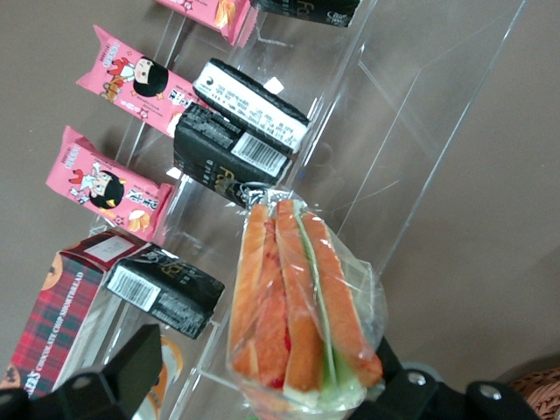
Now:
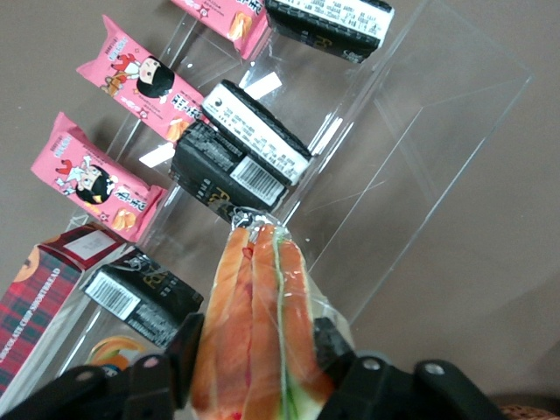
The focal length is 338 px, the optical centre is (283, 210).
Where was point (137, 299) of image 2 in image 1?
[158, 289]
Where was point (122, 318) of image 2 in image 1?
[146, 310]
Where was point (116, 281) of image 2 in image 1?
[135, 273]
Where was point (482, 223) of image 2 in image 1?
[501, 179]
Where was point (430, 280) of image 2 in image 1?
[454, 245]
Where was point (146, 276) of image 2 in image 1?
[164, 266]
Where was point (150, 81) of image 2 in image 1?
[145, 81]
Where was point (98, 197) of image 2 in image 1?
[111, 201]
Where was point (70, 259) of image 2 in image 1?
[91, 262]
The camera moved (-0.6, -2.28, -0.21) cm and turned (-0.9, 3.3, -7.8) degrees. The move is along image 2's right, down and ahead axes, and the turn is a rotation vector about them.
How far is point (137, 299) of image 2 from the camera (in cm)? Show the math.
Same point in image 1: (158, 289)
Lens distortion: small
Without the rotation = (158, 289) rotated by (0.9, -3.3, 7.8) degrees = (126, 266)
Parallax in y = 266 - 299 = -33 px
Pixels from centre = 266 - 210 = 56 px
Depth = (focal length × move down - pixels from centre × move ahead) / parallax = (338 × (-2.28) - 56 × (-0.21)) / (-33) = (-770.64 - (-11.76)) / (-33) = -758.88 / (-33) = 23.0 cm
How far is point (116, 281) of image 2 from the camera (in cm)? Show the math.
Same point in image 1: (135, 273)
Lens distortion: small
Without the rotation = (135, 273) rotated by (0.9, -3.3, 7.8) degrees = (105, 247)
Parallax in y = 247 - 281 = -34 px
Pixels from centre = 247 - 210 = 37 px
Depth = (focal length × move down - pixels from centre × move ahead) / parallax = (338 × (-2.28) - 37 × (-0.21)) / (-34) = (-770.64 - (-7.77)) / (-34) = -762.87 / (-34) = 22.4 cm
